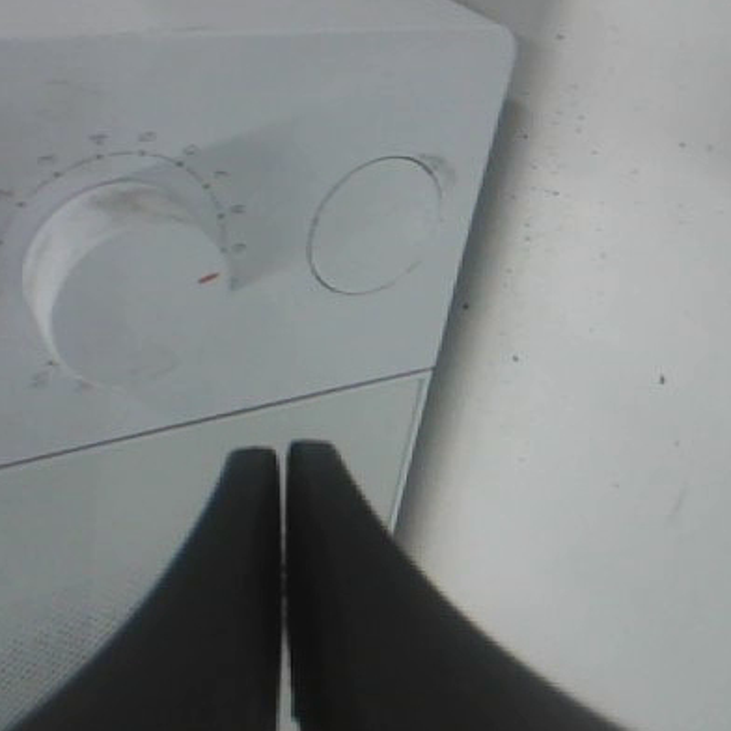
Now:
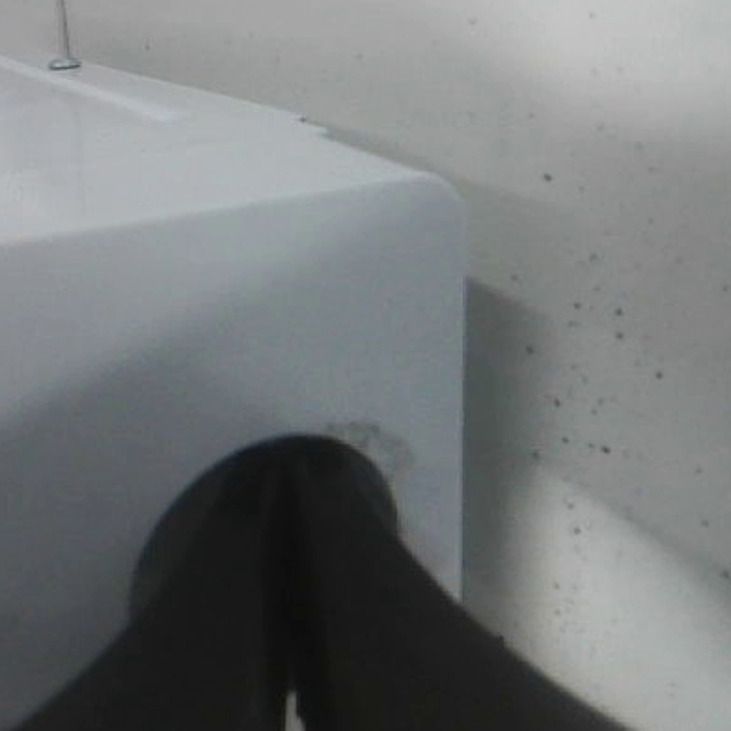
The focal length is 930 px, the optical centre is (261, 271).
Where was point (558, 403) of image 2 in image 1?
[535, 167]
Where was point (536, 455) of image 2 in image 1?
[513, 197]
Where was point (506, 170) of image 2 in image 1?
[536, 29]
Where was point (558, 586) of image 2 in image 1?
[510, 269]
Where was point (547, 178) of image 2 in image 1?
[559, 37]
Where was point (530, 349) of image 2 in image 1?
[526, 135]
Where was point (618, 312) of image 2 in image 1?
[580, 118]
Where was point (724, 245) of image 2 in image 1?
[642, 88]
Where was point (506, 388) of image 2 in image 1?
[505, 158]
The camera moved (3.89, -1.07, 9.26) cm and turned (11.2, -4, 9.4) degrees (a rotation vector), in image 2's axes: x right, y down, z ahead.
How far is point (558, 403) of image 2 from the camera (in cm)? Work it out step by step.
Same point in image 1: (535, 167)
Lens distortion: small
Without the rotation = (535, 167) rotated by (-11.2, 4, -9.4) degrees = (599, 299)
Parallax in y = 299 - 403 = -104 px
Pixels from centre = 299 - 271 = 28 px
Depth = (focal length * move down - pixels from centre * move ahead) / parallax = (930 * (-1.07) - 28 * 9.26) / (-104) = (-995.1 - 259.28) / (-104) = -1254.38 / (-104) = 12.1 cm
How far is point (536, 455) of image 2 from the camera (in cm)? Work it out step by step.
Same point in image 1: (513, 197)
Lens distortion: small
Without the rotation = (513, 197) rotated by (-11.2, 4, -9.4) degrees = (583, 332)
Parallax in y = 332 - 455 = -123 px
Pixels from centre = 332 - 271 = 61 px
Depth = (focal length * move down - pixels from centre * move ahead) / parallax = (930 * (-1.07) - 61 * 9.26) / (-123) = (-995.1 - 564.86) / (-123) = -1559.96 / (-123) = 12.7 cm
